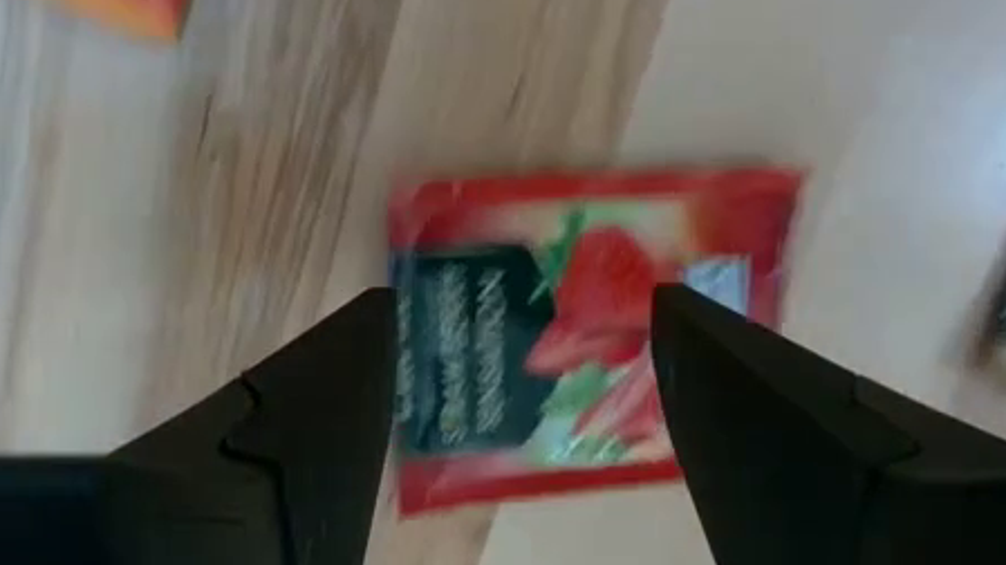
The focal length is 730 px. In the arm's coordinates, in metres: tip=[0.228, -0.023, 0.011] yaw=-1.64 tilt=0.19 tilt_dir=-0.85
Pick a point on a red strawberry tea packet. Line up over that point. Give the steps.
Red strawberry tea packet: at (532, 263)
Spot straight below the gripper: (509, 282)
Error right in the image ≈ 0.004 m
Error up in the image ≈ 0.002 m
Image right, in the arm's axes = (cos(yaw), sin(yaw)) = (cos(-1.64), sin(-1.64)) = (-0.069, -0.998)
Image up, in the arm's axes = (-sin(yaw), cos(yaw)) = (0.998, -0.069)
Move = error right × image right + error up × image up = 0.004 × (-0.069, -0.998) + 0.002 × (0.998, -0.069) = (0.002, -0.004) m
Target = tip + move = (0.228, -0.023) + (0.002, -0.004) = (0.230, -0.027) m
Length of the move = √(0.002² + (-0.004)²) = 0.004 m
Already lined up (within 0.02 m)? 0.004 < 0.02, so yes
